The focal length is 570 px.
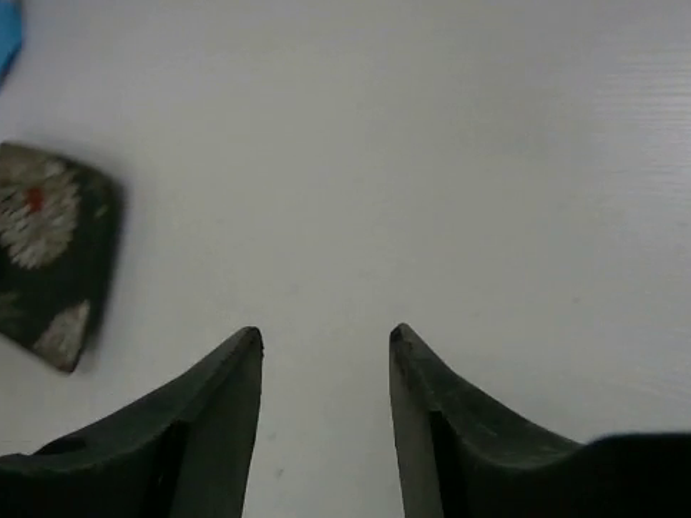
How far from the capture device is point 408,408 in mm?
100

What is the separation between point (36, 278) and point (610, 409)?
51.6 centimetres

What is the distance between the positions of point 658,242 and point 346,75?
0.737 feet

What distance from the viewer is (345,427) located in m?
0.389

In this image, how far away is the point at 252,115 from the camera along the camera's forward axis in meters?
0.434

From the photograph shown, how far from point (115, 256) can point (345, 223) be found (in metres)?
0.242

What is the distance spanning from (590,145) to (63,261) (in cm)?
46.2

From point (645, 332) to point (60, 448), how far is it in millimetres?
293

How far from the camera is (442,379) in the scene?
10.1 cm

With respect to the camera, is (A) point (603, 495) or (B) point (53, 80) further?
(B) point (53, 80)

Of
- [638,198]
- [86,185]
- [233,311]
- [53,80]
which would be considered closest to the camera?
[638,198]

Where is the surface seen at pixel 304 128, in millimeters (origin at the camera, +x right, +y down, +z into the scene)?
(-30, -95, 410)

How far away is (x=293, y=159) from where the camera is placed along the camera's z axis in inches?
16.27

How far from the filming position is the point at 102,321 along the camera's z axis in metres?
0.519

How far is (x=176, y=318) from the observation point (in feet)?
1.547

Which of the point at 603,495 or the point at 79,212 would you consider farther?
the point at 79,212

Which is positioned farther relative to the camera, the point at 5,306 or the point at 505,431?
the point at 5,306

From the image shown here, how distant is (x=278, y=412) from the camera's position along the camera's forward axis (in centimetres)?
41.8

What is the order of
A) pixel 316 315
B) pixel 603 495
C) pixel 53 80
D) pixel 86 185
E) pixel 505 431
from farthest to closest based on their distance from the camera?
pixel 53 80, pixel 86 185, pixel 316 315, pixel 505 431, pixel 603 495

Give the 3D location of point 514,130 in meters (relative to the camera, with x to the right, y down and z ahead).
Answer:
(0.100, -0.076, 0.333)

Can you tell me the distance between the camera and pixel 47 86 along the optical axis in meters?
0.569

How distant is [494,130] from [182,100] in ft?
0.877

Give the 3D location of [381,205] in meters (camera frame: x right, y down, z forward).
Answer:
(0.024, -0.036, 0.377)
